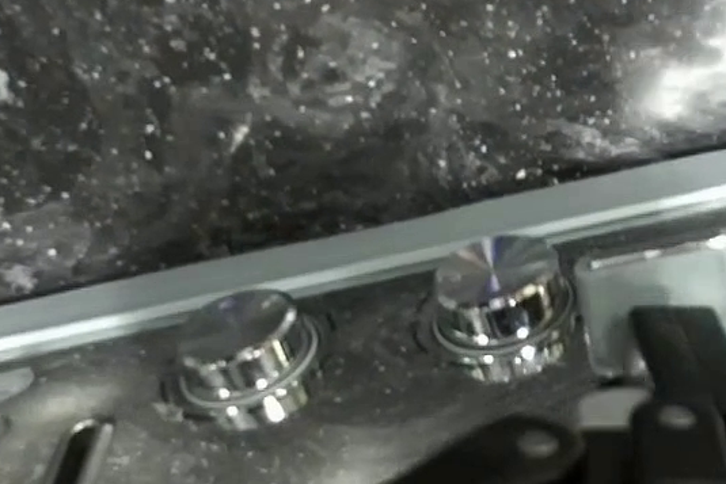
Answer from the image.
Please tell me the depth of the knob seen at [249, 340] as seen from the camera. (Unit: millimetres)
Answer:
202 millimetres or so.
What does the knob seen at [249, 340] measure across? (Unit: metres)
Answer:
I'd say 0.028 metres.
